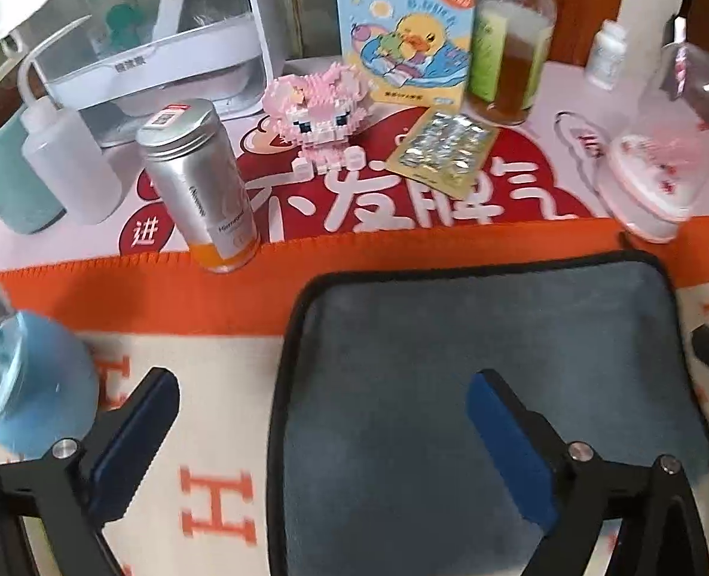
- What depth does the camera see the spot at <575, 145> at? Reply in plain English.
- Looks like 321mm.
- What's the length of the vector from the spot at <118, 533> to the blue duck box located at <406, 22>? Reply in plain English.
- About 452mm apart.
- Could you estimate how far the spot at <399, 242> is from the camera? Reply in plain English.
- About 260mm from the camera.
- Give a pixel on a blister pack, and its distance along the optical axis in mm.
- <448, 150>, 299mm
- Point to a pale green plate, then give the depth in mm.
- I don't see any pale green plate in this image.
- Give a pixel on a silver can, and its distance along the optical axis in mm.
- <202, 189>, 192mm
